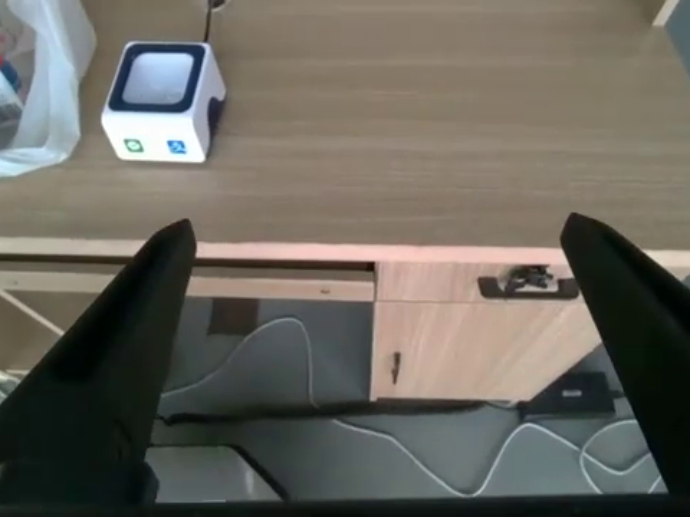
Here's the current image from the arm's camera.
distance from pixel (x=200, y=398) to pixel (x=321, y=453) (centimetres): 29.7
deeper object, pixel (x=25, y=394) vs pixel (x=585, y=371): pixel (x=585, y=371)
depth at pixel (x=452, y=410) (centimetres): 107.8
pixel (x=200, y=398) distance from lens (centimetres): 106.2
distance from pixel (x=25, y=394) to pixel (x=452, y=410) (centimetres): 109.7
